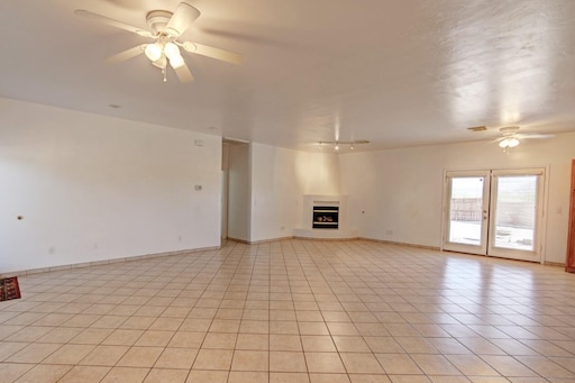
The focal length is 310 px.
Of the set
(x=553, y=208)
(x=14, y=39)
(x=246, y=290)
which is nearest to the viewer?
(x=14, y=39)

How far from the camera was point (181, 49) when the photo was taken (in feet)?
9.62

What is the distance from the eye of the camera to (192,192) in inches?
272

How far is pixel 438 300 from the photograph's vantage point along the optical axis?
4.30 m

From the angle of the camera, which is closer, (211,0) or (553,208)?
(211,0)

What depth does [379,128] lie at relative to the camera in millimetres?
6317

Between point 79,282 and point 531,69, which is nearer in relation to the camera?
point 531,69

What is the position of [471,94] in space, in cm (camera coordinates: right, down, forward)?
(235, -123, 421)

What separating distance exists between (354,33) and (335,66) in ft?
2.23

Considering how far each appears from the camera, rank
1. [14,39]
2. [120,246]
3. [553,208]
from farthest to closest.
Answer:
[553,208] → [120,246] → [14,39]

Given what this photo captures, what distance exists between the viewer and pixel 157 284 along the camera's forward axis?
4.46m

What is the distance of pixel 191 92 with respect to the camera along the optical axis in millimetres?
4173

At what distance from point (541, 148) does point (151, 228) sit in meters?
8.37

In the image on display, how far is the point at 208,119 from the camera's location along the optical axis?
5728 millimetres

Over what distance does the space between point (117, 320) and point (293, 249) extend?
4942mm

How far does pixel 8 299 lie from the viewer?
361 centimetres

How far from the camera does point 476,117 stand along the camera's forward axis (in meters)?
5.35

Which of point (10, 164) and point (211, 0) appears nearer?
point (211, 0)

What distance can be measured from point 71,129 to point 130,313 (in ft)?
11.8

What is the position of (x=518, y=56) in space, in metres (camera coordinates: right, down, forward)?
(2.15, -1.25, 3.11)

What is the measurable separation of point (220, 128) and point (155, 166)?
157 cm

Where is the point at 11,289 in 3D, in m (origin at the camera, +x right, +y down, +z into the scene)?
(-3.83, 1.36, 3.96)

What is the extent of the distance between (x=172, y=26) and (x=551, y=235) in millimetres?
8063
